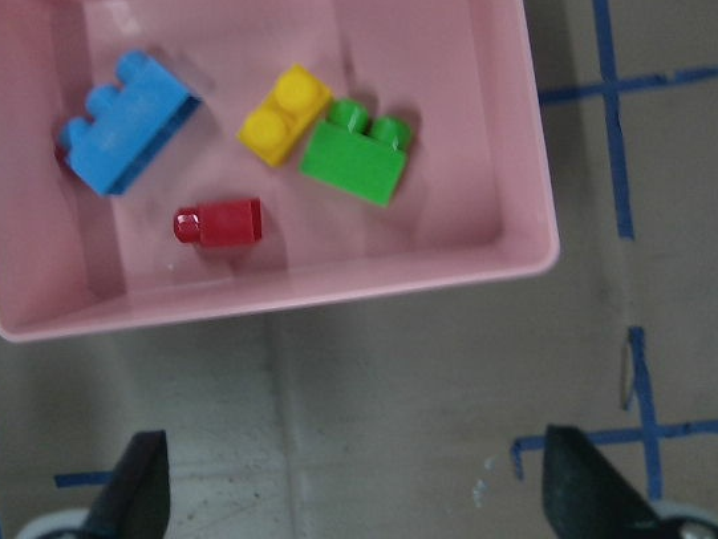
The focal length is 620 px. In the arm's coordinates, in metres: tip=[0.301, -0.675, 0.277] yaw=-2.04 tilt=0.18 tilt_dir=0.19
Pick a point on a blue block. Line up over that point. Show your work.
Blue block: at (137, 117)
Spot straight below the gripper: (372, 319)
Offset right in the image ≈ -0.151 m
Offset up in the image ≈ 0.140 m
Image right, in the arm's axes = (cos(yaw), sin(yaw)) = (cos(-2.04), sin(-2.04)) = (-0.452, -0.892)
Image up, in the arm's axes = (-sin(yaw), cos(yaw)) = (0.892, -0.452)
Move = offset right × image right + offset up × image up = -0.151 × (-0.452, -0.892) + 0.140 × (0.892, -0.452) = (0.193, 0.071) m
New position = tip + move = (0.301, -0.675) + (0.193, 0.071) = (0.494, -0.604) m
Length of the move = √(0.193² + 0.071²) = 0.206 m
Lined up to begin with (within 0.02 m)? 0.206 ≥ 0.02, so no
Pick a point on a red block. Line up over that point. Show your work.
Red block: at (228, 223)
Spot straight below the gripper: (372, 319)
Offset right in the image ≈ -0.094 m
Offset up in the image ≈ 0.068 m
Image right, in the arm's axes = (cos(yaw), sin(yaw)) = (cos(-2.04), sin(-2.04)) = (-0.452, -0.892)
Image up, in the arm's axes = (-sin(yaw), cos(yaw)) = (0.892, -0.452)
Move = offset right × image right + offset up × image up = -0.094 × (-0.452, -0.892) + 0.068 × (0.892, -0.452) = (0.103, 0.053) m
New position = tip + move = (0.301, -0.675) + (0.103, 0.053) = (0.404, -0.622) m
Length of the move = √(0.103² + 0.053²) = 0.116 m
Lined up to begin with (within 0.02 m)? 0.116 ≥ 0.02, so no
